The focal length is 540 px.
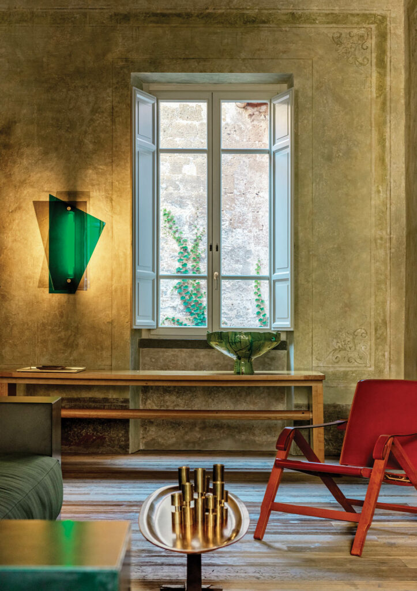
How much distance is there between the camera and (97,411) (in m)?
4.62

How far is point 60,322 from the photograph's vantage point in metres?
5.24

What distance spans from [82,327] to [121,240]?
922mm

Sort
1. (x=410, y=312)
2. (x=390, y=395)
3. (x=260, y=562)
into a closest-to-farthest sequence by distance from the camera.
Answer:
(x=260, y=562)
(x=390, y=395)
(x=410, y=312)

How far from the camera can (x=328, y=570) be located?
2582 millimetres

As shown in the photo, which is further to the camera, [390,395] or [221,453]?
[221,453]

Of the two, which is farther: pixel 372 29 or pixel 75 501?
pixel 372 29

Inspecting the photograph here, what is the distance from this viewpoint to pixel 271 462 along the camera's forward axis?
481cm

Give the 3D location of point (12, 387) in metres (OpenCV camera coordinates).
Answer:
(-1.68, 0.79, 4.66)

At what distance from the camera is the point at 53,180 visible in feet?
17.3

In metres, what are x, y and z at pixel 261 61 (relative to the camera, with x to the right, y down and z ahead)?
(0.52, -2.28, 5.28)

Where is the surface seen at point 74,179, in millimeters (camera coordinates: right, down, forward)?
(-1305, -1129, 5266)

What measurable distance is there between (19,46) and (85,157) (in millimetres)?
1276

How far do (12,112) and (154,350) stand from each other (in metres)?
2.71

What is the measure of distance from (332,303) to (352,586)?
3.11 meters

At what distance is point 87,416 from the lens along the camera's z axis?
461 cm

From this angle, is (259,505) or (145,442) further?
(145,442)

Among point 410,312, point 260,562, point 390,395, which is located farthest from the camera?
point 410,312

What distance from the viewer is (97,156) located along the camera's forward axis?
5.25m

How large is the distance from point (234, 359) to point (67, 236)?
201 cm

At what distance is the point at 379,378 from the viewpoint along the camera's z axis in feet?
17.3

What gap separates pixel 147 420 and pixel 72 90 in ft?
10.8

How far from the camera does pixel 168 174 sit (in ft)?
18.2
